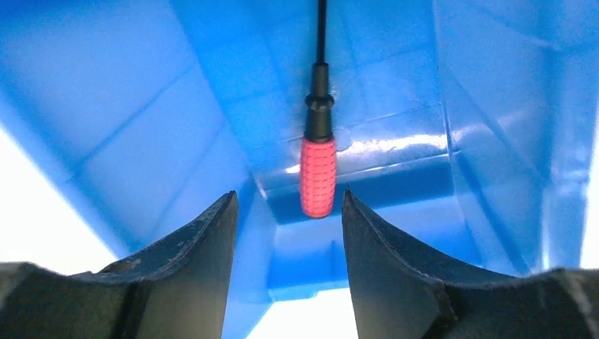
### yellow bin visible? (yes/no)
no

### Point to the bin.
(153, 115)

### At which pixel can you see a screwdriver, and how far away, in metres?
(318, 162), 0.198 m

